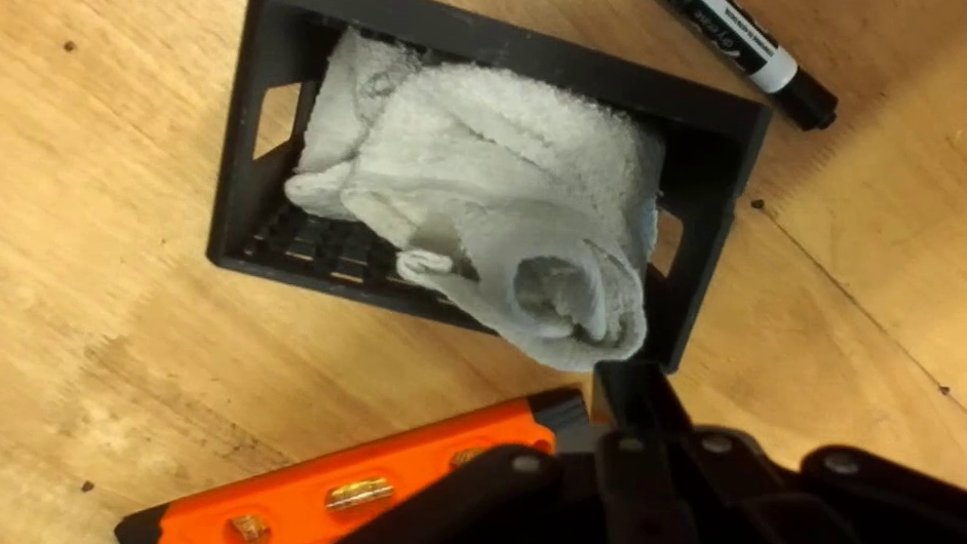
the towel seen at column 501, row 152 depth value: 20 centimetres.
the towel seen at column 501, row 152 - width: 6 centimetres.
